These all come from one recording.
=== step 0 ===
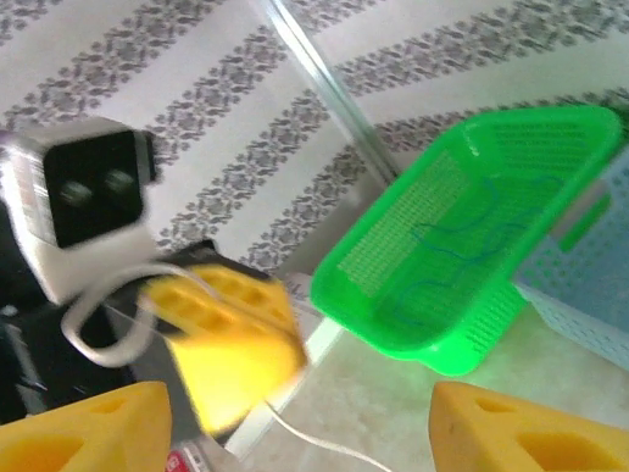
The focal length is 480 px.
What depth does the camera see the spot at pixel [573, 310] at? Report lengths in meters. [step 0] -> about 0.405 metres
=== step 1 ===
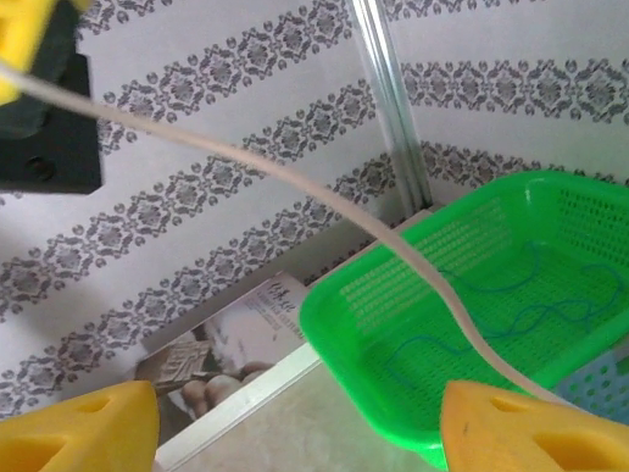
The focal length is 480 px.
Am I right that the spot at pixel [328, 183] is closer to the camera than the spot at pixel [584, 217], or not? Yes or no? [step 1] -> no
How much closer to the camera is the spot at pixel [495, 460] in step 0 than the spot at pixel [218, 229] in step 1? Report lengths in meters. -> 0.658 metres
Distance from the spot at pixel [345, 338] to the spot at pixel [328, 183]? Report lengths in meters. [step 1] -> about 0.307 metres
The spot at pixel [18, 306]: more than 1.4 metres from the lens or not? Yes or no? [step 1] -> no
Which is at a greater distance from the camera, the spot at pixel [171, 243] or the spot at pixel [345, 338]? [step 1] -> the spot at pixel [171, 243]
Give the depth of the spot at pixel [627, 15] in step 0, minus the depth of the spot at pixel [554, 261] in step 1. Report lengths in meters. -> -0.126 metres
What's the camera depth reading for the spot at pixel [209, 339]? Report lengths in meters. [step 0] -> about 0.147 metres
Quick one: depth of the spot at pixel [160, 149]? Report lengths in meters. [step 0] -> about 0.744 metres
